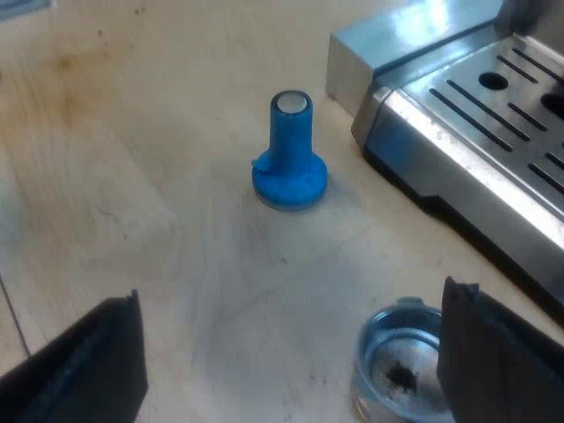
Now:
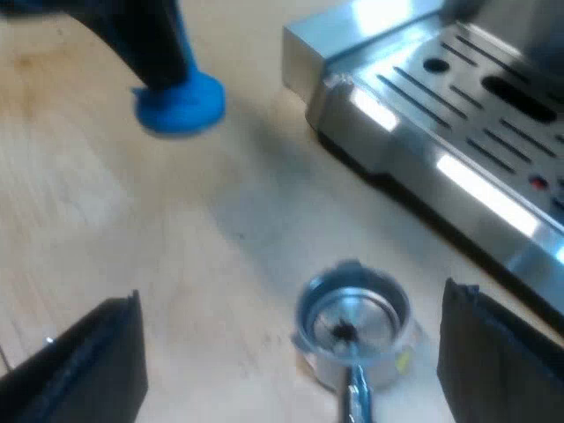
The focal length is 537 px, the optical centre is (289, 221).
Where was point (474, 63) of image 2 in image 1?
[533, 79]
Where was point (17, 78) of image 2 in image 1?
[55, 82]
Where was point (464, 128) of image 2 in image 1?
[526, 151]
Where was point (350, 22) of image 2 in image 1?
[400, 30]
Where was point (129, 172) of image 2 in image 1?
[168, 185]
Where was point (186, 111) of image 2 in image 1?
moved
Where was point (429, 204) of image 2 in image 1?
[484, 231]
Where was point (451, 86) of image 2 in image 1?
[510, 104]
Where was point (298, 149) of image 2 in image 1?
[342, 164]
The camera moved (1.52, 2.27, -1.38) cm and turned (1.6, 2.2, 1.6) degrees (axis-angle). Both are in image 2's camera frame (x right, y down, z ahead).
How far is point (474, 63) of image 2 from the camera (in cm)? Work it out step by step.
Match in image 1: (533, 79)
Lens distortion: small
Without the rotation = (533, 79) rotated by (-1.6, -2.2, -1.6) degrees = (503, 91)
Parallax in x = 503 - 474 = 29 px
Pixels from centre = 503 - 289 = 214 px
Depth = (focal length × move right - pixels from centre × move ahead) / parallax = (537 × 1.52 - 214 × (-1.38)) / 29 = (816.24 - (-295.32)) / 29 = 1111.56 / 29 = 38.3 cm
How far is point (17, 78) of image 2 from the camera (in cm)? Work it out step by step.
Match in image 1: (55, 82)
Lens distortion: small
Without the rotation = (55, 82) rotated by (-1.6, -2.2, -1.6) degrees = (28, 102)
Parallax in y = 102 - 78 = 24 px
Pixels from centre = 102 - 221 = -119 px
Depth = (focal length × move down - pixels from centre × move ahead) / parallax = (537 × 2.27 - (-119) × (-1.38)) / 24 = (1218.99 - 164.22) / 24 = 1054.77 / 24 = 43.9 cm
